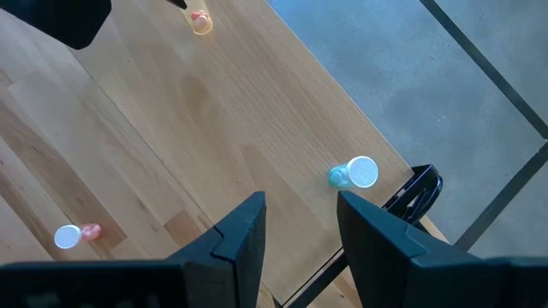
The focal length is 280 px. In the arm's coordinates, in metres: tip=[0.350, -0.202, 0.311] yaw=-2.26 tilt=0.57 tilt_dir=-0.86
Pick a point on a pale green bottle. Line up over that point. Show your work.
Pale green bottle: at (352, 173)
Where the gripper would land: (272, 208)
Error right in the image ~ 0.060 m
Error up in the image ~ 0.026 m
Image right, in the arm's axes = (cos(yaw), sin(yaw)) = (cos(-2.26), sin(-2.26)) = (-0.636, -0.772)
Image up, in the arm's axes = (-sin(yaw), cos(yaw)) = (0.772, -0.636)
Move = error right * image right + error up * image up = 0.060 * (-0.636, -0.772) + 0.026 * (0.772, -0.636) = (-0.018, -0.063) m
Target = tip + move = (0.350, -0.202) + (-0.018, -0.063) = (0.332, -0.265) m
Distance to move = sqrt((-0.018)**2 + (-0.063)**2) = 0.066 m
Lined up before the move (within 0.02 m)? 0.066 >= 0.02, so no
